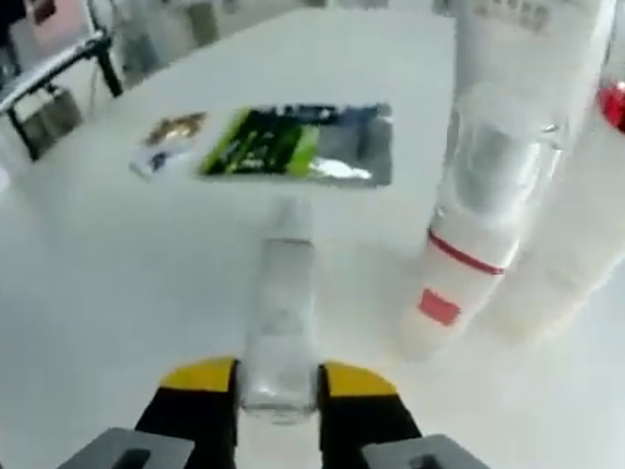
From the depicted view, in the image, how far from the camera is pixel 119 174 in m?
0.270

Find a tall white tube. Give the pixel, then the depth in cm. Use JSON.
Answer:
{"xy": [508, 73], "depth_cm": 6.7}

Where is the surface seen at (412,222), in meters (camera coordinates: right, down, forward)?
(0.065, -0.007, 0.194)

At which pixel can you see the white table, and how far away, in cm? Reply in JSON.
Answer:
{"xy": [114, 292], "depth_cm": 17.6}

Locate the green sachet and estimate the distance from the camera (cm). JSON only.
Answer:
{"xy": [304, 142], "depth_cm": 26.0}

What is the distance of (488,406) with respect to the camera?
0.115m

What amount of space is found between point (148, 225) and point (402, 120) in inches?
9.71

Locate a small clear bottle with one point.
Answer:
[282,292]

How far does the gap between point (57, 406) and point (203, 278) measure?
5.27 inches

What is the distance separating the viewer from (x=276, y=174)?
23.6 cm

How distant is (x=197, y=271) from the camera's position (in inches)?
7.23

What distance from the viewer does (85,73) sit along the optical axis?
1251 millimetres

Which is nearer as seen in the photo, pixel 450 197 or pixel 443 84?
pixel 450 197

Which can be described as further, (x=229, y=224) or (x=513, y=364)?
(x=229, y=224)

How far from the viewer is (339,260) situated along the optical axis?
18.1 centimetres

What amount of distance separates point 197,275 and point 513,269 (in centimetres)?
19.6

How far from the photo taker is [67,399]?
12.4cm

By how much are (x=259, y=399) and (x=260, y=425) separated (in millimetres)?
47

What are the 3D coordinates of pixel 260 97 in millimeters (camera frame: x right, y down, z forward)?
(-60, -164, 342)

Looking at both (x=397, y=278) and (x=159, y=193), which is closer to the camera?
(x=397, y=278)

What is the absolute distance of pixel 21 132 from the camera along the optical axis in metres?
0.878
